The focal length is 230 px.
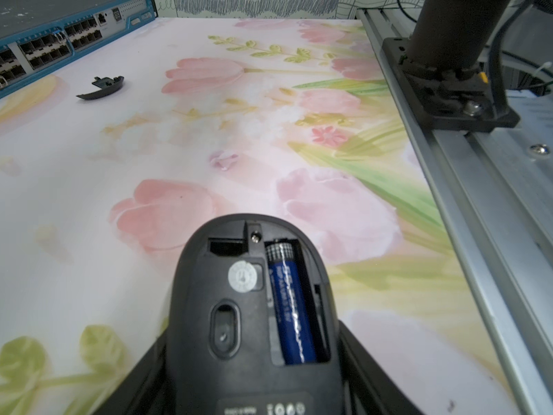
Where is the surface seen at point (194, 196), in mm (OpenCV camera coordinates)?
(-54, -7, 146)

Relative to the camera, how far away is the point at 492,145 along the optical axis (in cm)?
18.8

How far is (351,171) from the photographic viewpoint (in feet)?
0.556

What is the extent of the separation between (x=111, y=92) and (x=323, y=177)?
0.244 m

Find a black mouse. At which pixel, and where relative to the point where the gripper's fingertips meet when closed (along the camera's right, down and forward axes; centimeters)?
(251, 287), offset (0.1, -2.4, -2.0)

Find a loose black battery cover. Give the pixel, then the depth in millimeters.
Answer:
(104, 89), 229 millimeters

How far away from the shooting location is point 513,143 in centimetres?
18.8

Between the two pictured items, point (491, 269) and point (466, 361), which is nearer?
point (466, 361)

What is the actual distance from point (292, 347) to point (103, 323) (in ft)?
0.283

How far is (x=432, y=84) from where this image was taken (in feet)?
0.754

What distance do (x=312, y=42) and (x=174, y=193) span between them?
12.68 inches

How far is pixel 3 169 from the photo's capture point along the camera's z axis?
0.155 m

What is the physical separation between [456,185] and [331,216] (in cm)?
9.1

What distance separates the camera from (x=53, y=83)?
0.819ft

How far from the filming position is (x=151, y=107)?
0.719ft

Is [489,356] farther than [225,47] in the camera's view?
No

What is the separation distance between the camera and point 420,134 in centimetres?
19.9

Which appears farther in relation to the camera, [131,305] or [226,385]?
[131,305]

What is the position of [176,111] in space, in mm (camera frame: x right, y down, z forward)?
(-96, -86, 214)
